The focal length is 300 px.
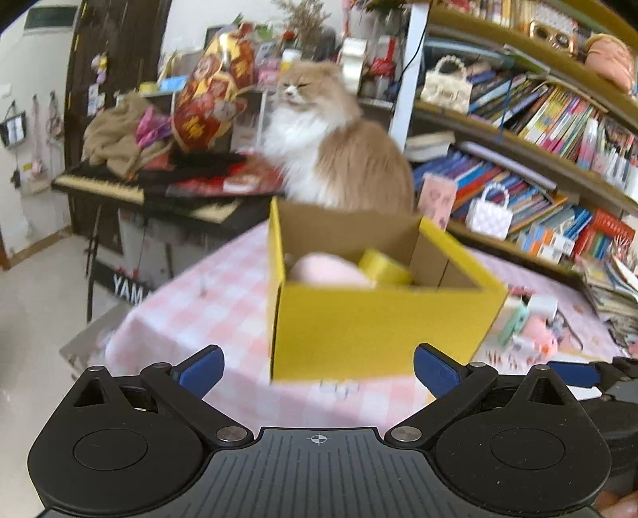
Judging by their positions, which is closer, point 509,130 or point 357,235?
point 357,235

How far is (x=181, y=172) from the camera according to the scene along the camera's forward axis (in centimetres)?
67.7

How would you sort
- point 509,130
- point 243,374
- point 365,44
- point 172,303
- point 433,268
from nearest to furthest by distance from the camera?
point 243,374 < point 172,303 < point 433,268 < point 365,44 < point 509,130

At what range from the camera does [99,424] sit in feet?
0.17

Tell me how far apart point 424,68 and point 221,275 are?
68.2 centimetres

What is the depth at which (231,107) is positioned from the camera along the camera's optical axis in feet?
2.44

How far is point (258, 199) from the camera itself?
65.6 cm

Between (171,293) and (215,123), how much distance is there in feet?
2.09

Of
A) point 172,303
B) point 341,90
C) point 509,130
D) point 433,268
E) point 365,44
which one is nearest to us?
point 172,303

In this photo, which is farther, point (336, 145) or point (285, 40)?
point (285, 40)

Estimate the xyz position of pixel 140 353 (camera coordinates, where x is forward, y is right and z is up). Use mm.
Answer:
(338, -243, -107)

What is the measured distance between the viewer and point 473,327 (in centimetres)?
28.7

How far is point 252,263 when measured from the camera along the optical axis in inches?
18.39

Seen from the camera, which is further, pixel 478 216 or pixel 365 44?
pixel 478 216

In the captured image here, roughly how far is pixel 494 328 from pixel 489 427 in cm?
43.7

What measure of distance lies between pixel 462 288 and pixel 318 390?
216 mm

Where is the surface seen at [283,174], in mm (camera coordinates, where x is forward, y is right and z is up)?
(554, -71, 195)

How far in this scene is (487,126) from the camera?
59.2 cm

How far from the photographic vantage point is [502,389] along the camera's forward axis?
0.08 metres

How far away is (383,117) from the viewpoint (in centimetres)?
72.9

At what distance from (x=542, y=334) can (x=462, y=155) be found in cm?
55.8

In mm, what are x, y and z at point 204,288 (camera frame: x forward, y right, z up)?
(390, -160, -19)

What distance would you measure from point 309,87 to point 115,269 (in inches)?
39.21
